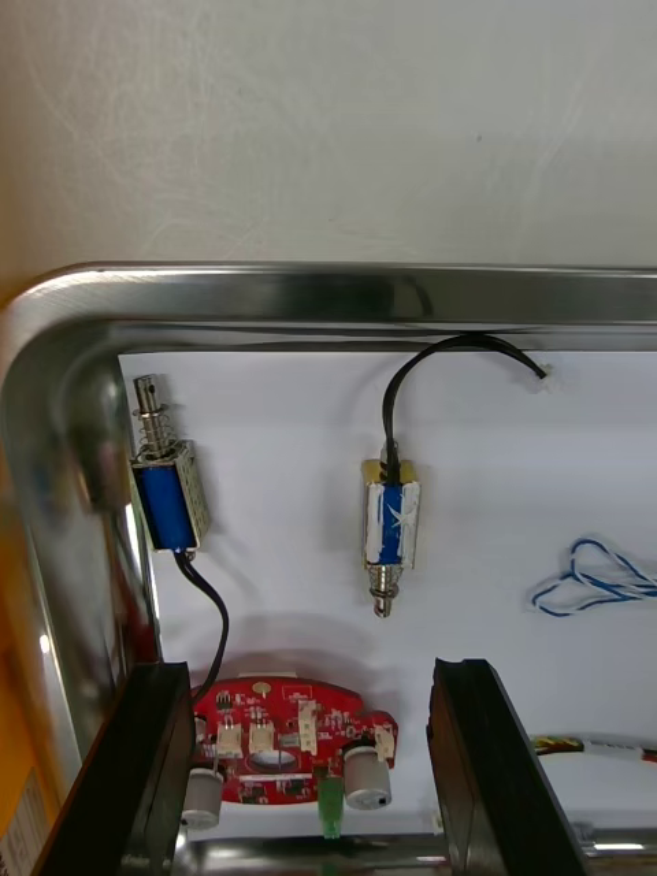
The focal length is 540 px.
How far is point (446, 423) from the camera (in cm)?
15.5
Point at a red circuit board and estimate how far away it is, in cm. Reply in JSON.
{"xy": [260, 709], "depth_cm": 17.8}
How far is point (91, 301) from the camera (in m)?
0.112
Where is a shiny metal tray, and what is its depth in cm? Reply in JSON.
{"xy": [65, 415], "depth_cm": 13.9}
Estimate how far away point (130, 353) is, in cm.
14.4
